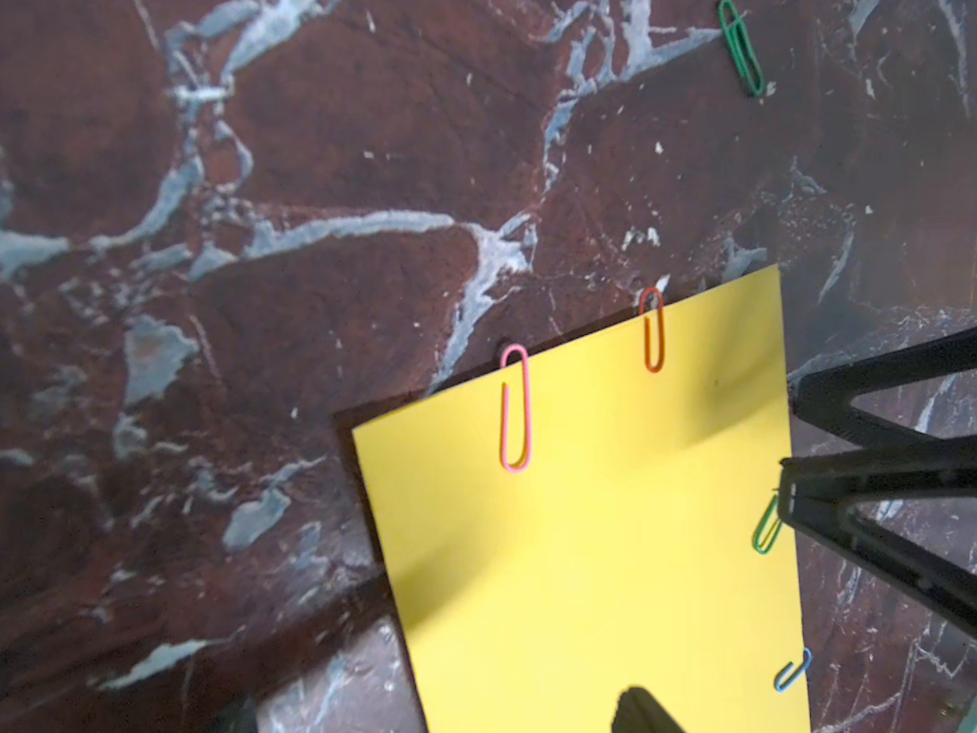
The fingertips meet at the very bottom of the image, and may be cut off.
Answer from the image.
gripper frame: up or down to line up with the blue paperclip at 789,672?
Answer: It's down.
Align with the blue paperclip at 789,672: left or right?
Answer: The answer is right.
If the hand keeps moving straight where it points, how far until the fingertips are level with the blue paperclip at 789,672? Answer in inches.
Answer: 3.0 inches or so.
